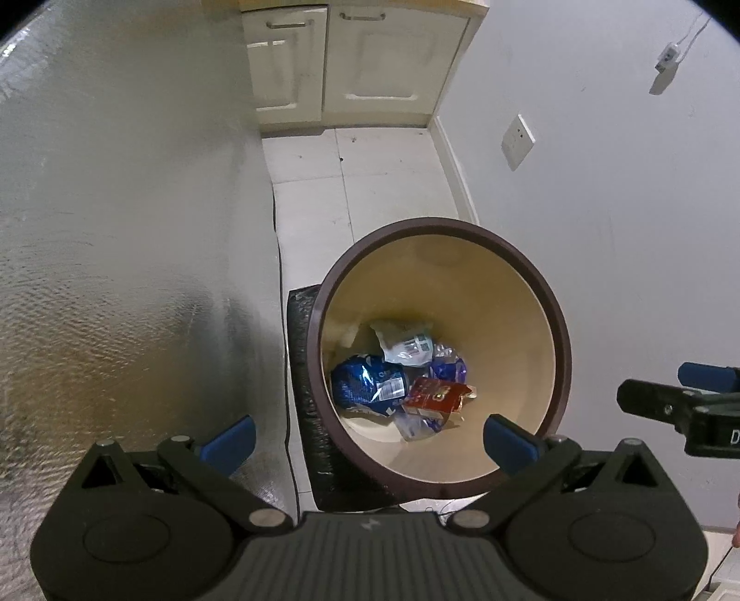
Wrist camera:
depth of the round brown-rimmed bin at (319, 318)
26.3 centimetres
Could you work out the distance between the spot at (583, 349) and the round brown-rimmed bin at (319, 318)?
50.1 centimetres
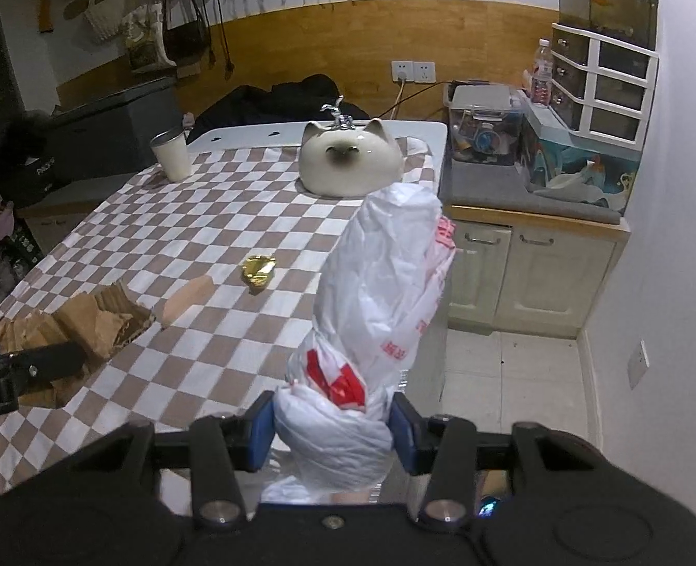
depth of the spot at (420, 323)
13.2 centimetres
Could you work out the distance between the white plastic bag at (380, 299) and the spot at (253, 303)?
34.0 centimetres
